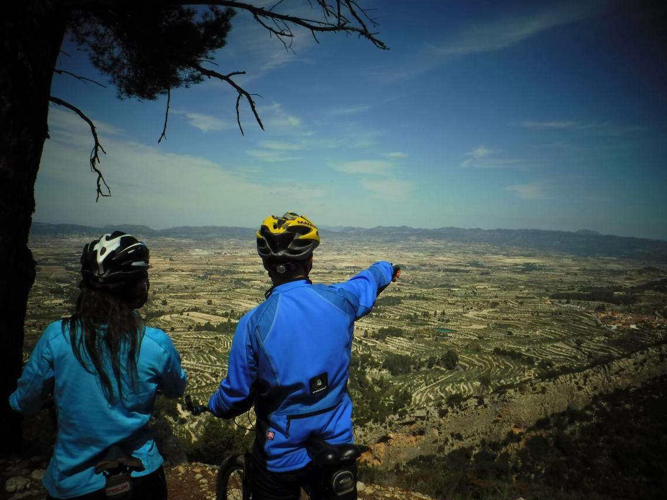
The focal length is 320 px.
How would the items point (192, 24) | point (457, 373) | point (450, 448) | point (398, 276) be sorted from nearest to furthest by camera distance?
point (398, 276)
point (192, 24)
point (450, 448)
point (457, 373)

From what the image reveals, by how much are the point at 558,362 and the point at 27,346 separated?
50.9 metres

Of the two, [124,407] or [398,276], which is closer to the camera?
[124,407]

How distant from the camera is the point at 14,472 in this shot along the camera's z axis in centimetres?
297

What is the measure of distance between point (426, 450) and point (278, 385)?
1545 centimetres

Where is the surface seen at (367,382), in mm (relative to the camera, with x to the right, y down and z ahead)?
(3049, 11748, 27938)

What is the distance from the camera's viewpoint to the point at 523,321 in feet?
189

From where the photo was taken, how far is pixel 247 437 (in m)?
13.6

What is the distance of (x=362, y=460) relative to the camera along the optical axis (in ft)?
38.8

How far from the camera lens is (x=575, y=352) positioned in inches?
1577

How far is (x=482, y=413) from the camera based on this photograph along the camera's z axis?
16026 mm

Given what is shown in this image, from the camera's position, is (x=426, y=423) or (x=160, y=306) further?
(x=160, y=306)

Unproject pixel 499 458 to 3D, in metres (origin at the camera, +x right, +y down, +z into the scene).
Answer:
(6.20, 7.78, 11.69)

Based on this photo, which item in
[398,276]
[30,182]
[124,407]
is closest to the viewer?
[124,407]

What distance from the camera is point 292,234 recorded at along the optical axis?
6.47 feet

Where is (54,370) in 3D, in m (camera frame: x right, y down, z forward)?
(-1.40, 0.61, 1.60)

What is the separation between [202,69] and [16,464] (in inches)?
186

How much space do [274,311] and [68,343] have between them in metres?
1.00

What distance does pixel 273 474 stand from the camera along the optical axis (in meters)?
1.79

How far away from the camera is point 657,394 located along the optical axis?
14.4m

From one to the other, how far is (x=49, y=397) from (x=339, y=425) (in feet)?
5.26

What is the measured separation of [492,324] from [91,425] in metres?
62.2

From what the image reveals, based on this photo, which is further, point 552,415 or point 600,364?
point 600,364
